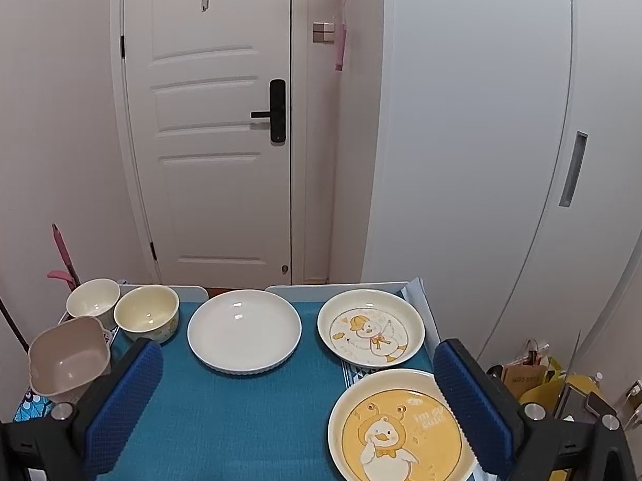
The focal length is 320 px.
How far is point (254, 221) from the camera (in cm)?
151.9
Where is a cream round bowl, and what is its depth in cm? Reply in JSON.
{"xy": [148, 310], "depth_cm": 51.5}
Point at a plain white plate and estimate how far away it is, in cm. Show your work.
Location: (241, 331)
Endpoints: (187, 332), (300, 332)
Apparent size = 300 - 187 = 113 px
Real size ≈ 18.0 cm
Depth = focal length * real size / apparent size = 320 * 18.0 / 113 = 51.0 cm
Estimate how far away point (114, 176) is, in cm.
131.7
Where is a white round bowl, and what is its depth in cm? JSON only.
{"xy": [96, 298], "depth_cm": 52.2}
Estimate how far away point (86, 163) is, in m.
1.086
